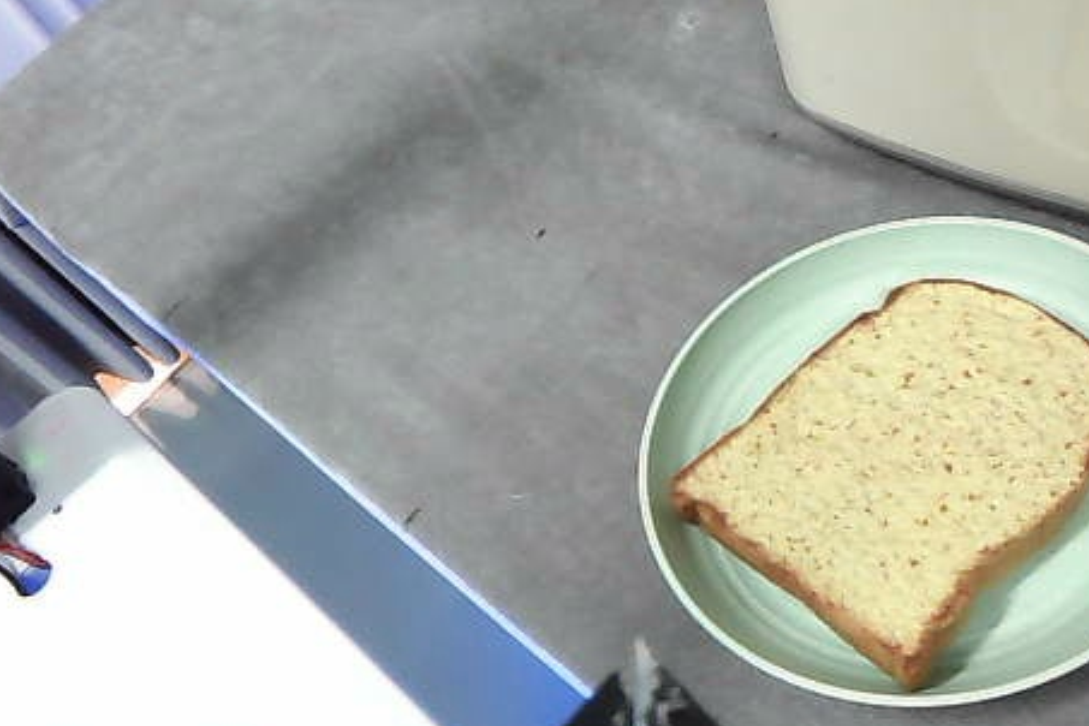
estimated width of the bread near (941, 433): 13.8 cm
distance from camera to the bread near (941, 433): 37.7 cm
